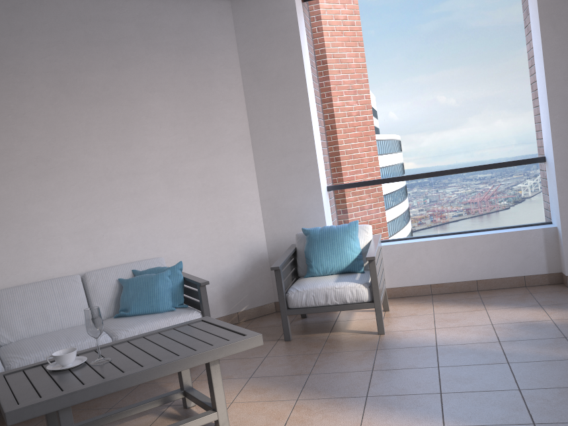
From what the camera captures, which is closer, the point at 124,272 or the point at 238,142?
the point at 124,272

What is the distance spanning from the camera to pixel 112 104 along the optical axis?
475 cm

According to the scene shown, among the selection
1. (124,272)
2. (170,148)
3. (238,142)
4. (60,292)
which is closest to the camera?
(60,292)

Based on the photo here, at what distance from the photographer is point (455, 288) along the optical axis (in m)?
5.29

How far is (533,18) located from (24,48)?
4.12m

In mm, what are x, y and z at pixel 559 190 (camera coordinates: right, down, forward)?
(2272, -182, 4881)

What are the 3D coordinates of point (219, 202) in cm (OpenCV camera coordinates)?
(-57, -10, 524)

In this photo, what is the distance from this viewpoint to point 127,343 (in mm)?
3311

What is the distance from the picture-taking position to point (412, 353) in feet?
12.7

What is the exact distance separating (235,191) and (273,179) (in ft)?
1.21

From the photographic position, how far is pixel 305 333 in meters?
4.70

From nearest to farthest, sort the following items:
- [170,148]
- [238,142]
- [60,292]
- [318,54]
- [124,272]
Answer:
1. [60,292]
2. [124,272]
3. [170,148]
4. [238,142]
5. [318,54]

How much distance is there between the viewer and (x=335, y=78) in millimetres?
7908

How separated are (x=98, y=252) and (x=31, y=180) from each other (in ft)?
2.46

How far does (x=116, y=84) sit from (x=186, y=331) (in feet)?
7.70

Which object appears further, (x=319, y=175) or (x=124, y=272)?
(x=319, y=175)

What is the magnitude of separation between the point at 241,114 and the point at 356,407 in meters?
3.06

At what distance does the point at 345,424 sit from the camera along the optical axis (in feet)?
9.68

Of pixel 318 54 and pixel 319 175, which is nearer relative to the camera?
pixel 319 175

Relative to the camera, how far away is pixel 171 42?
5.03 meters

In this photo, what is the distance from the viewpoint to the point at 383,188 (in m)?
5.54

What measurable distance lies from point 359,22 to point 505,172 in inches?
148

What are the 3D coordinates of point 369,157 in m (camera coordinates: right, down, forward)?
(1.19, -0.77, 8.20)
